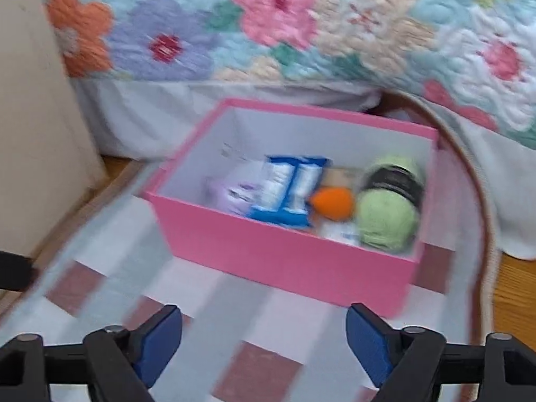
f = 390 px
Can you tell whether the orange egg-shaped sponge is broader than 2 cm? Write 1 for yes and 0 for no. 1
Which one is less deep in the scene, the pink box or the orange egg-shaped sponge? The pink box.
